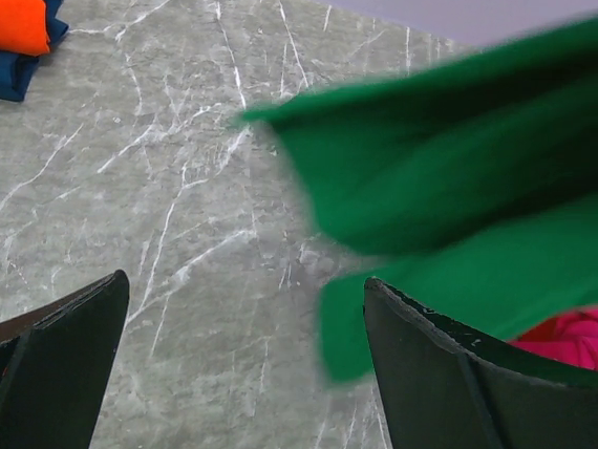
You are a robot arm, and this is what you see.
How much more must the gripper move forward for its fingers to be level with the orange t-shirt near (0, 16)? Use cm. Answer in JSON.
Answer: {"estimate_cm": 30.0}
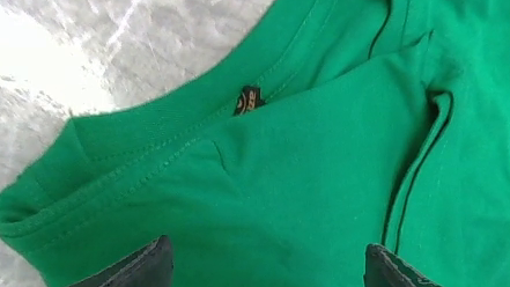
How much more must the gripper move forward for its fingers to be level with the small dark label? Use cm. Answer in JSON.
Answer: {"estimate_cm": 7.2}
